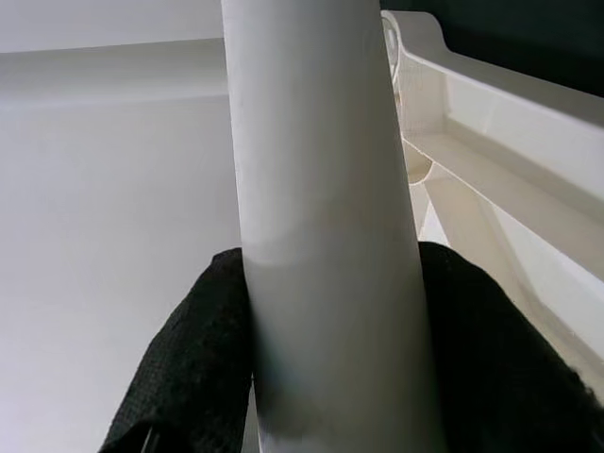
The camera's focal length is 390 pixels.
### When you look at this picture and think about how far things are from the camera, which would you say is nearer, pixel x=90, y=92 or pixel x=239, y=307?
Pixel x=239, y=307.

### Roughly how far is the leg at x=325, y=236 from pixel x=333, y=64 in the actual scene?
Around 1.3 inches.

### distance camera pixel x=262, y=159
Around 2.9 inches.

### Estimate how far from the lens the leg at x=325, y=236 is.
Around 2.7 inches.

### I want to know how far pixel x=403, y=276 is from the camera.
Around 2.8 inches.

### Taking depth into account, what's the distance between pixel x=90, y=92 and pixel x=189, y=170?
Around 11.4 inches.

